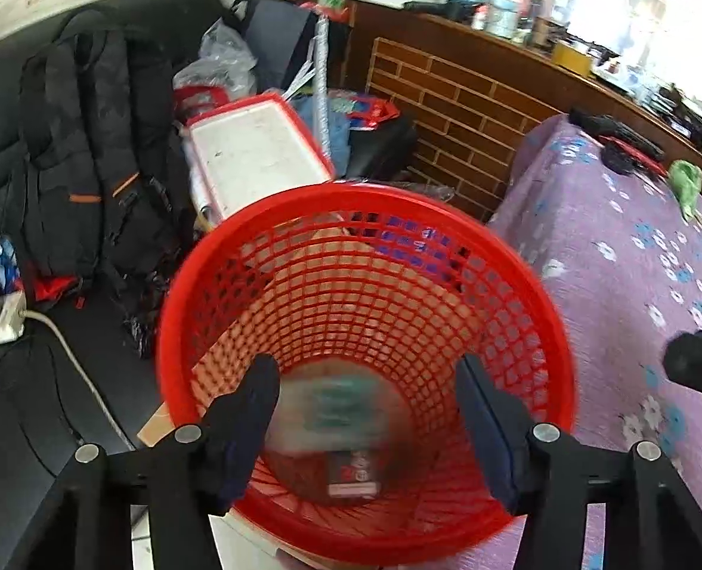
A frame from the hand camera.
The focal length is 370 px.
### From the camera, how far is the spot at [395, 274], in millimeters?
Roughly 249 mm from the viewpoint.

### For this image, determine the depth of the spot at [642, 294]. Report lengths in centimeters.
It's roughly 27.0 cm from the lens.

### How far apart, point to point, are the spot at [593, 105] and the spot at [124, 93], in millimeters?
The distance is about 990 mm.

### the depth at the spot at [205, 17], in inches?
Estimated at 29.2 in.

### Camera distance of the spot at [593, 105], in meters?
The depth is 0.665 m.

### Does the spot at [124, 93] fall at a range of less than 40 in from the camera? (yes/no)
yes

